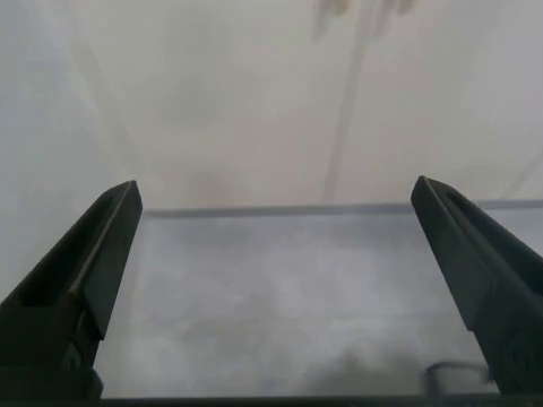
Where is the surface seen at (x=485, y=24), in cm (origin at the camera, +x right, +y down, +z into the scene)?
(29.7, -24.9, 52.2)

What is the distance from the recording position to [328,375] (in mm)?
727

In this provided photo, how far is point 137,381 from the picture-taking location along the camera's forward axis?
2.304 ft

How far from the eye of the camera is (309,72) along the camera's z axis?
0.560 m

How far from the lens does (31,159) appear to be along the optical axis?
0.433 meters

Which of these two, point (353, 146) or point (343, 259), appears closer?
point (353, 146)

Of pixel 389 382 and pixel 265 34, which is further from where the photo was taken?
pixel 389 382

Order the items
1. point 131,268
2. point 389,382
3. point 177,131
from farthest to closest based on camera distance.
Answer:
1. point 131,268
2. point 389,382
3. point 177,131

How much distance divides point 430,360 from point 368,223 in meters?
0.340

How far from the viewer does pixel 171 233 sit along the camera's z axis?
34.98 inches

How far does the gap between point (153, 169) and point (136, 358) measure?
390mm

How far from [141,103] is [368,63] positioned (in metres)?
0.353

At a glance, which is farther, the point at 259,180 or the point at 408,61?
the point at 259,180

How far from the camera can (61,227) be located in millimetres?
502

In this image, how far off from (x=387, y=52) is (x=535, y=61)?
9.36 inches

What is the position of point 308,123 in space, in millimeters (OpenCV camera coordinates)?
(62, -138, 642)

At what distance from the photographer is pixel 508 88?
24.24 inches

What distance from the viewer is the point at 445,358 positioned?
0.751 metres

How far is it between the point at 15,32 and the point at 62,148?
153 mm

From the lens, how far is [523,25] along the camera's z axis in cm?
52.9

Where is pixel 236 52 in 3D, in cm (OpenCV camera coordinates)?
(-5.0, -21.4, 51.9)

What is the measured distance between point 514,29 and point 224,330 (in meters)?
0.721

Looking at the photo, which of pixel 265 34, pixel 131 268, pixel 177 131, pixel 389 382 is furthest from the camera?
pixel 131 268
